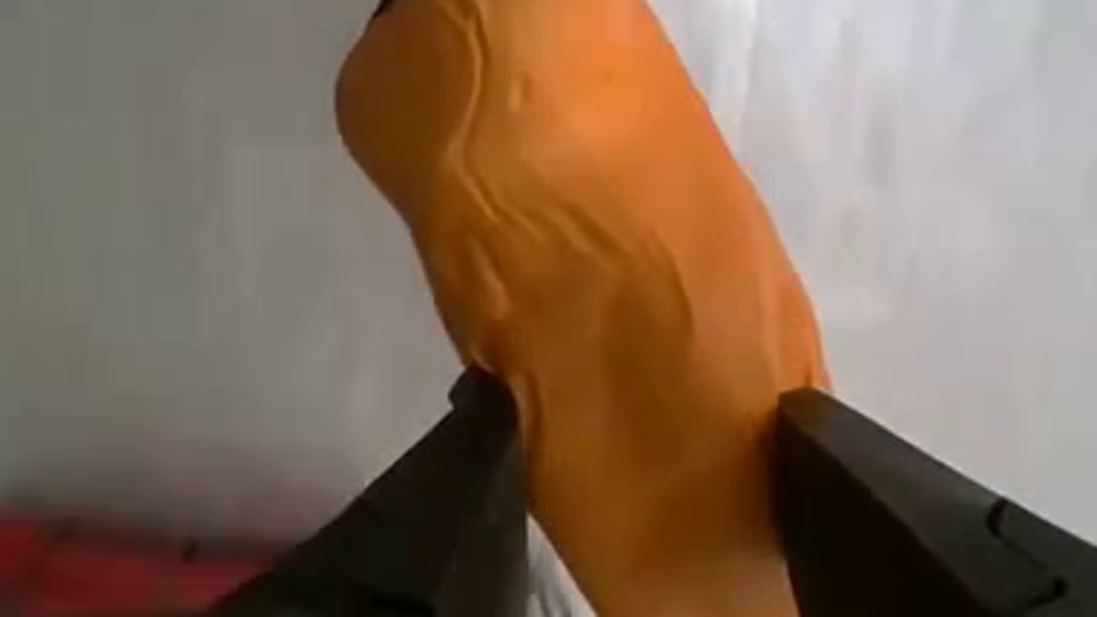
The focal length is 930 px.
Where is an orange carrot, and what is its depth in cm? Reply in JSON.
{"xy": [593, 291], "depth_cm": 9.7}
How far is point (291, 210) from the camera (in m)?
0.20
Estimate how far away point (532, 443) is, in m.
0.10
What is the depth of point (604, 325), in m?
0.10
